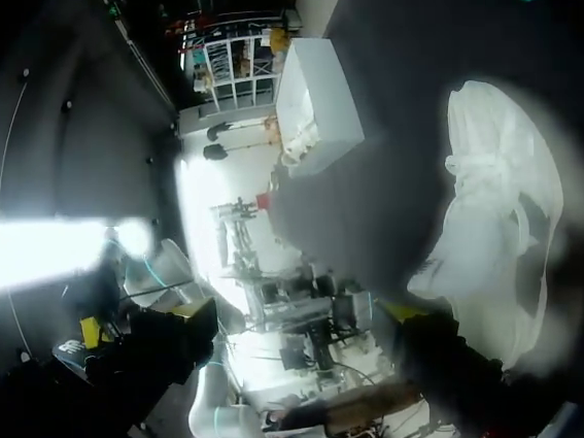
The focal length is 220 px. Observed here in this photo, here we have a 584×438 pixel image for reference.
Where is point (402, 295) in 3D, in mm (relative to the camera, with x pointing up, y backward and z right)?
(-151, -374, 219)

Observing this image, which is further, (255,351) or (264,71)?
(255,351)

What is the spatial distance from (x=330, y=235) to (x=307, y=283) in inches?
133.32

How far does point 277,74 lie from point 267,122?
138.8 centimetres

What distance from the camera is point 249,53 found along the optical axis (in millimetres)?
2812

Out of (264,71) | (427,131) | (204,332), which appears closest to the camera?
(204,332)

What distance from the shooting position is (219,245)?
162.0 cm

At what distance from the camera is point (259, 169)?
15.451 feet

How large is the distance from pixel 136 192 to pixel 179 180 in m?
1.416

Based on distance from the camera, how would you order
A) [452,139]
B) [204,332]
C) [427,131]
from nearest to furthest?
[204,332] → [452,139] → [427,131]

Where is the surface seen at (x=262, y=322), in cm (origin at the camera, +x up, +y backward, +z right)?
(-92.9, -180.4, -27.5)

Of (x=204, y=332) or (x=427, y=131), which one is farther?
(x=427, y=131)

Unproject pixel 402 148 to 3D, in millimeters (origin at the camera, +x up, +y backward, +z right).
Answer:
(113, -303, 175)

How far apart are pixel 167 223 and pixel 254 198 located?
2.032 m

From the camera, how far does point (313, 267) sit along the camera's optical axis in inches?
133.57

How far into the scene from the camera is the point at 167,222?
164.92 inches

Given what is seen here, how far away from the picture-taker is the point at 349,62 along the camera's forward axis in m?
0.362

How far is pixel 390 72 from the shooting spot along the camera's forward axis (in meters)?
0.264

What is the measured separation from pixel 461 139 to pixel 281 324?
89.33 inches

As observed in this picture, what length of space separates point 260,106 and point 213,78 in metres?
1.638

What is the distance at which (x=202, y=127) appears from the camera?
176.81 inches

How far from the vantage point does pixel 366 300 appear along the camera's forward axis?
5.984ft

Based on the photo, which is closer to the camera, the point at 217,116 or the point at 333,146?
the point at 333,146
